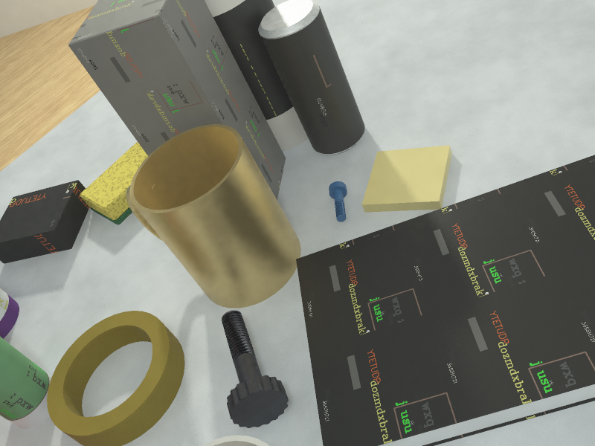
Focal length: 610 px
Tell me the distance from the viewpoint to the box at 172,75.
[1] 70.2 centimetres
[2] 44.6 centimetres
[2] 44.6 centimetres
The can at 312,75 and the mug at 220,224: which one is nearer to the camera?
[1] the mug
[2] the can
[1] the mug
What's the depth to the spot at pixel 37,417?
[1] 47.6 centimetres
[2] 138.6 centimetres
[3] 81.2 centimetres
[1] 47.6 centimetres
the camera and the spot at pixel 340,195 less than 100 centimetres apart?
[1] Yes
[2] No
[1] Yes
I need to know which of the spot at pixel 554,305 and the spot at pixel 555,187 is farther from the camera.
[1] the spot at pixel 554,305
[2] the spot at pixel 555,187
[2] the spot at pixel 555,187
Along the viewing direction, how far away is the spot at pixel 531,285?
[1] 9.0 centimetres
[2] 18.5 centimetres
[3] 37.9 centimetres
[3] 37.9 centimetres
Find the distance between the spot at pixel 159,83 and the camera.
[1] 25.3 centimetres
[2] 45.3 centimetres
[2] 45.3 centimetres
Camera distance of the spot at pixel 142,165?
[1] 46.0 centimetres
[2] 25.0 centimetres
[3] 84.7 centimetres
[1] 46.0 centimetres
